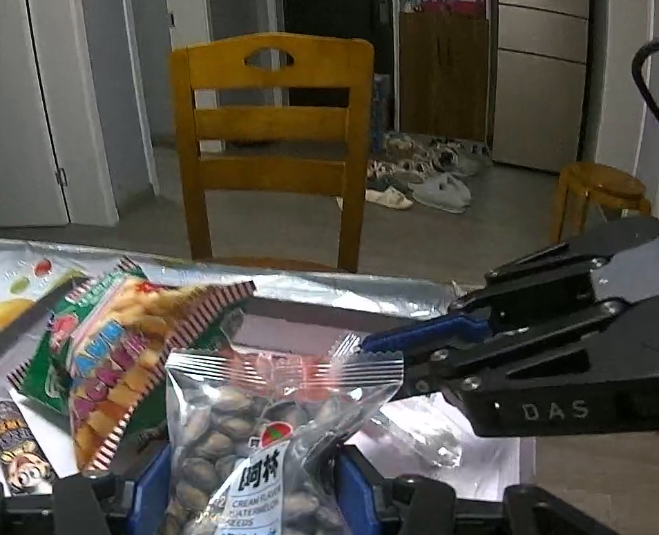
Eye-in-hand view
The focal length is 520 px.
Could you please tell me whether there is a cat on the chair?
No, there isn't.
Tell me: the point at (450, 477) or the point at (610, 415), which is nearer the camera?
point at (610, 415)
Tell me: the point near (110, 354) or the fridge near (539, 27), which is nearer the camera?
point near (110, 354)
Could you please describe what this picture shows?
Black robotic grippers with blue pads are positioned around a clear bag of seeds, with other snack packets nearby and a wooden chair, a stool and a pile of shoes in the room behind.
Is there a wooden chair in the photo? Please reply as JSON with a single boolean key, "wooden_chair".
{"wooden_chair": true}
